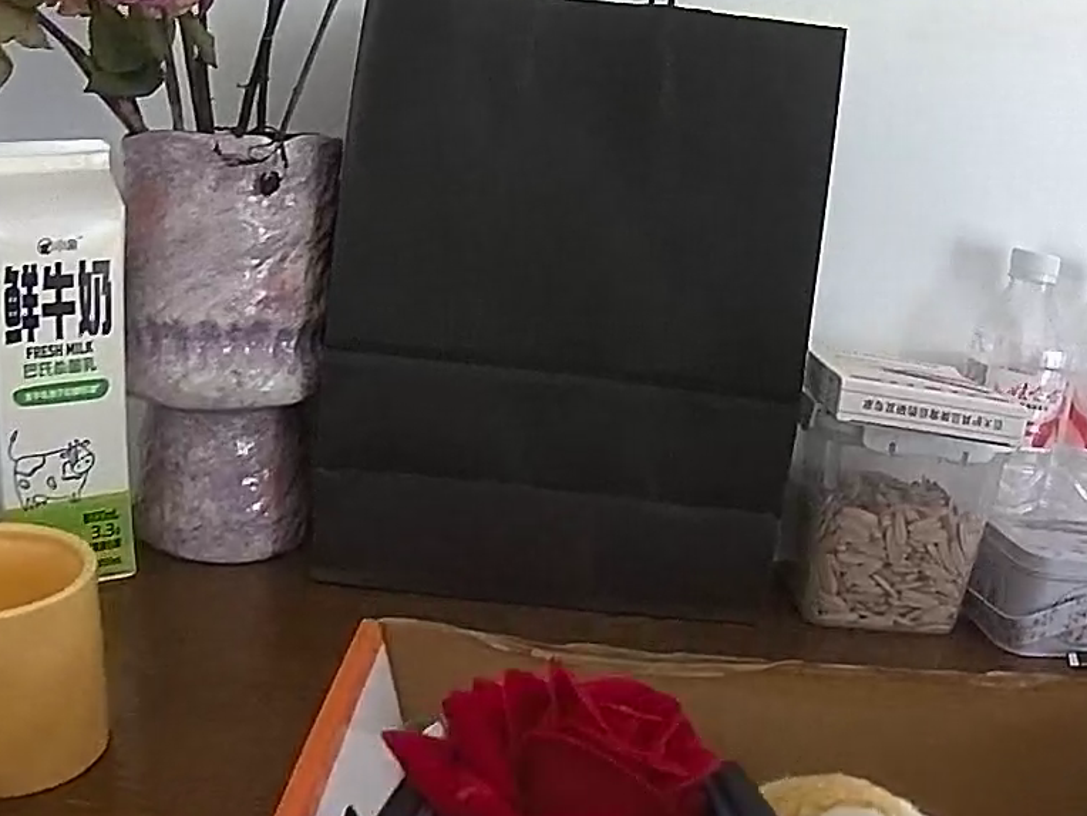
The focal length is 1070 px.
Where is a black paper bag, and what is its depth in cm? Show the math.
Location: (584, 201)
Edges: (340, 198), (817, 258)
Size in pixels = √((817 - 340)² + (258 - 198)²) = 481 px
Physical size ≈ 24.8 cm
Distance = focal length × physical size / size in pixels = 1070 × 24.8 / 481 = 55.2 cm
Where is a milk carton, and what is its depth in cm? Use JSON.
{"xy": [54, 309], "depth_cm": 47.7}
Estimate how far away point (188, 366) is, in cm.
52.8
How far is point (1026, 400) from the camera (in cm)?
61.5
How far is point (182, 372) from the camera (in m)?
0.529
